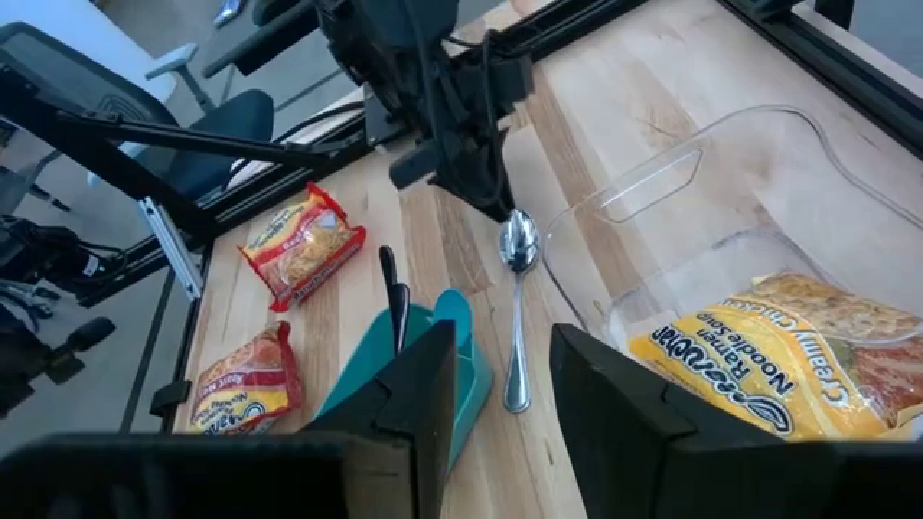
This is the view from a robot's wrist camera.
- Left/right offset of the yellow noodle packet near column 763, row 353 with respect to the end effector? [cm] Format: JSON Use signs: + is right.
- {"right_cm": 14.0}
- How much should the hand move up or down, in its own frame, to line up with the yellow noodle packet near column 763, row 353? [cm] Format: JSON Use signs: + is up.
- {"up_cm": -6.9}
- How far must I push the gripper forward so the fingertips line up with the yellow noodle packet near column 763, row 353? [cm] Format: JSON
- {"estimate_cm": 10.5}
